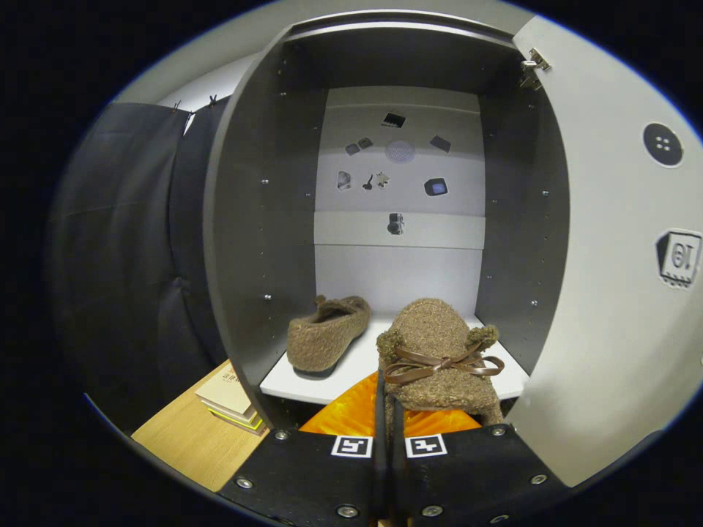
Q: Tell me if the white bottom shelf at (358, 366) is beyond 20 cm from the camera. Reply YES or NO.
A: YES
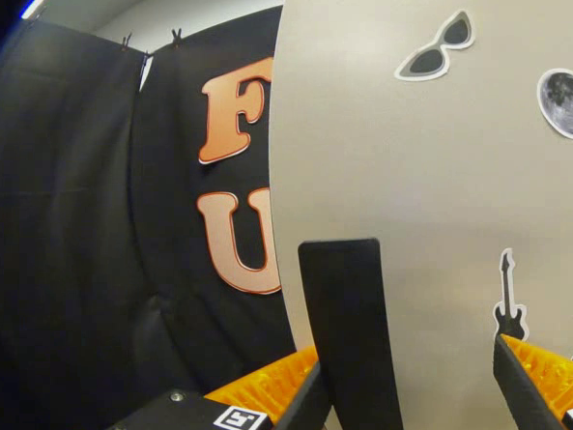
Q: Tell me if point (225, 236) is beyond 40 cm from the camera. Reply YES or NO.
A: YES
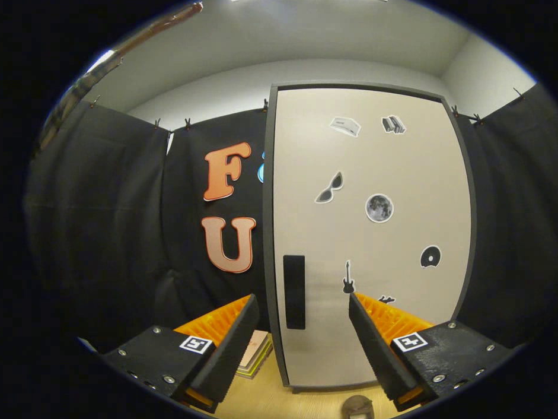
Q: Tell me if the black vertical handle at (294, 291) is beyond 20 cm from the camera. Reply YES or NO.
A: YES
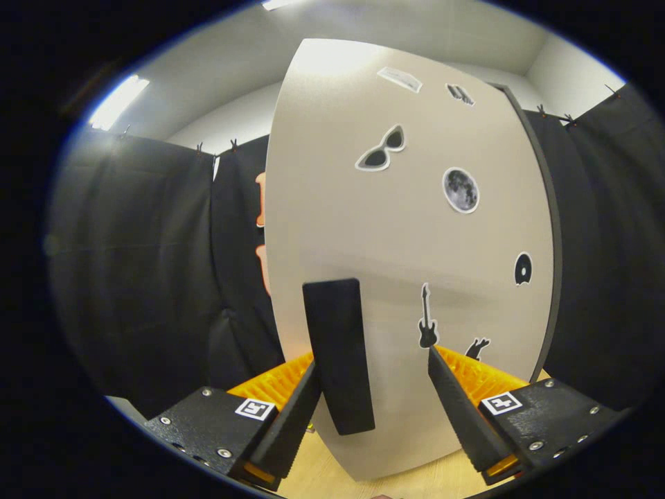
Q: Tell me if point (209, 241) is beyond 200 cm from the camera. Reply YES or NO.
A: NO
